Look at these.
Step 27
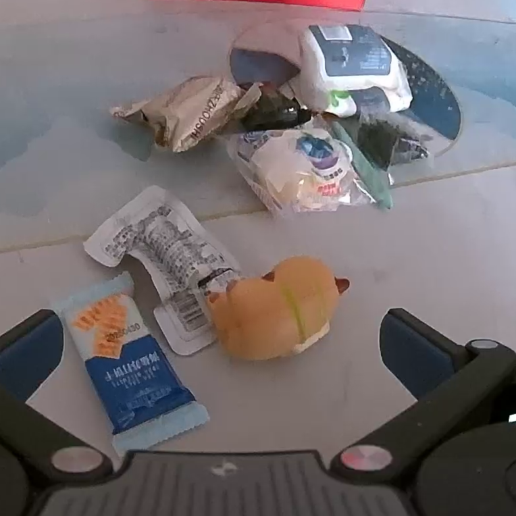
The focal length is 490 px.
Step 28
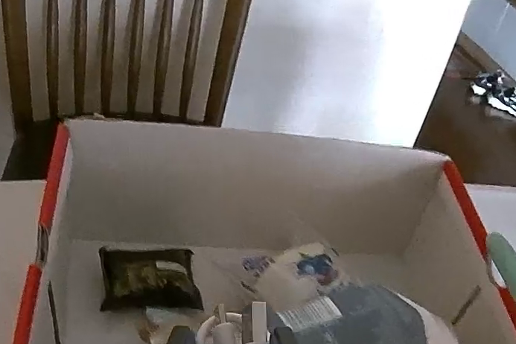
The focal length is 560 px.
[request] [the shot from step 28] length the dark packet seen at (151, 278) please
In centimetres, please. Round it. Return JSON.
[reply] {"value_cm": 6}
